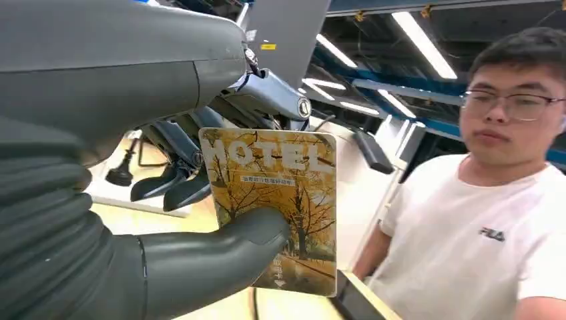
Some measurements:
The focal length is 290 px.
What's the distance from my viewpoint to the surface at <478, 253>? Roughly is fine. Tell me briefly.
About 52 centimetres.

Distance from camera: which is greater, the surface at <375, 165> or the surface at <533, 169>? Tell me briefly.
That's the surface at <533, 169>.

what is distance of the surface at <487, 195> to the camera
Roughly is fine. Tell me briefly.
It's roughly 55 centimetres from the lens.

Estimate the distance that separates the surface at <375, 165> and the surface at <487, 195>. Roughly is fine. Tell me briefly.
~27 centimetres

